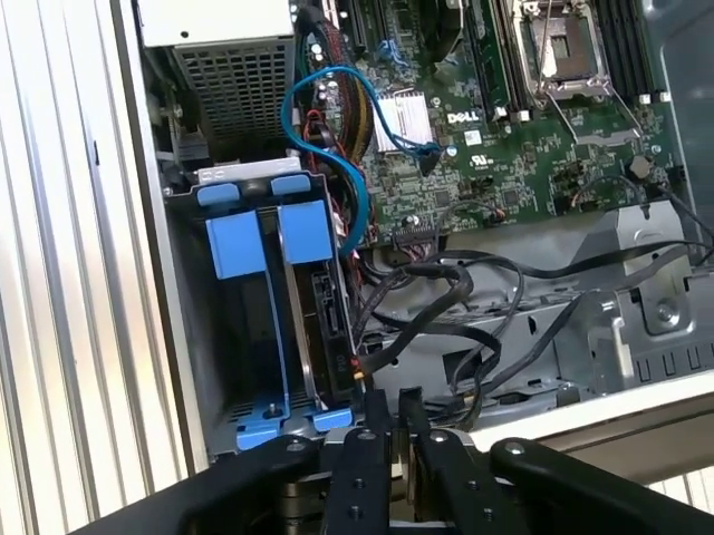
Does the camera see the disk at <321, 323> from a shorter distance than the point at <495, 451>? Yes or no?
no
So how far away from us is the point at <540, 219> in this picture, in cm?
36.5 cm
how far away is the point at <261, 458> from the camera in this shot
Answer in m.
0.101 m
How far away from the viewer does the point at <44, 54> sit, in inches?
13.0 in
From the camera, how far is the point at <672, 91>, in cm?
38.2 cm
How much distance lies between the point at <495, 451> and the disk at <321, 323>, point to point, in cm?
10.6 cm
